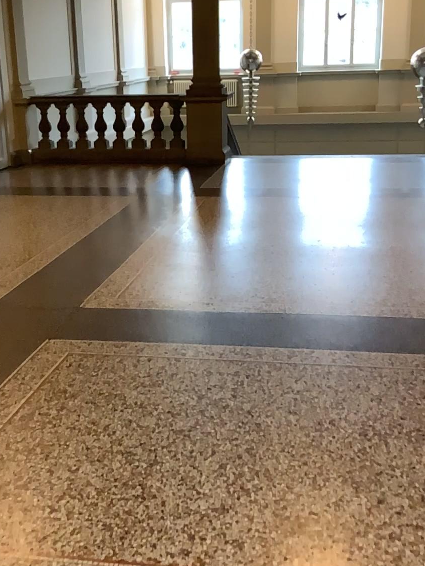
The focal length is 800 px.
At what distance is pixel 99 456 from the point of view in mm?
3015

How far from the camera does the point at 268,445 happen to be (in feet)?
10.2

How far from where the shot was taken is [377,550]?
2.44 metres

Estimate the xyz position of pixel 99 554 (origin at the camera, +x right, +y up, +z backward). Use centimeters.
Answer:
(-35, -83, -243)

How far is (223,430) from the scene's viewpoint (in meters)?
3.22

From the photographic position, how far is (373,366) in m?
3.85

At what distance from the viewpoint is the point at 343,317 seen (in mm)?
4506

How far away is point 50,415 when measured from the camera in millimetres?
3358

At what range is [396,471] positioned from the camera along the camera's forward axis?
9.47ft

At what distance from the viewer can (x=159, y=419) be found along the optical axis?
332cm
